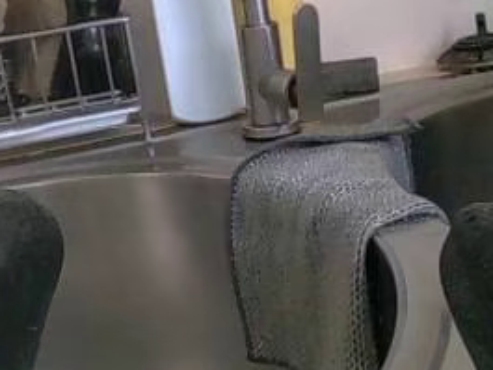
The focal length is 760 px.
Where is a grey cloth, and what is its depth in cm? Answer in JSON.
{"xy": [315, 196], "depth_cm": 36.6}
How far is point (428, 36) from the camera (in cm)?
64.4
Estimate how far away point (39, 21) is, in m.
0.488
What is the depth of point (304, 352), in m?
0.396
